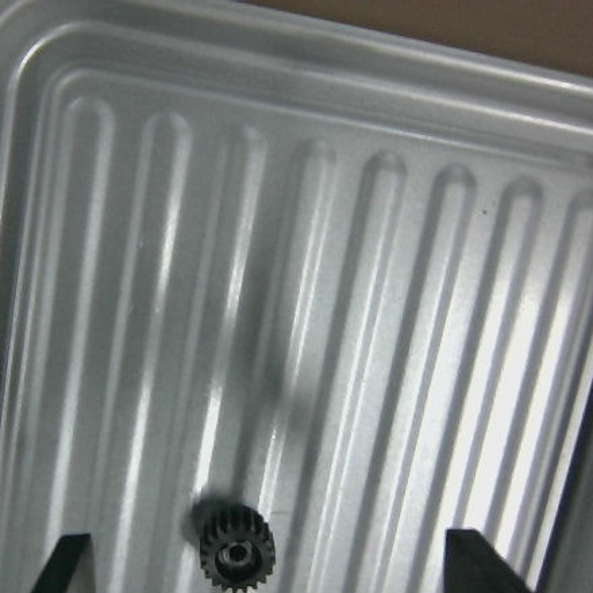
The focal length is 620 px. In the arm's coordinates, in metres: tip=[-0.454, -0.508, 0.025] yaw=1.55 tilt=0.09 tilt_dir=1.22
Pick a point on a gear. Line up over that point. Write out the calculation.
Gear: pixel (238, 550)
Going straight down, the gripper lands at: (258, 528)
Gap right in the picture ≈ -0.005 m
Gap up in the picture ≈ -0.008 m
Picture right, in the arm's axes = (cos(yaw), sin(yaw)) = (cos(1.55), sin(1.55)) = (0.021, 1.000)
Picture up, in the arm's axes = (-sin(yaw), cos(yaw)) = (-1.000, 0.021)
Move = gap right × picture right + gap up × picture up = -0.005 × (0.021, 1.000) + (-0.008) × (-1.000, 0.021) = (0.008, -0.005) m
Goal = tip + move = (-0.454, -0.508) + (0.008, -0.005) = (-0.446, -0.513) m
Length of the move = √(0.008² + (-0.005)²) = 0.009 m
Lined up before moving (within 0.02 m)? 0.009 < 0.02, so yes
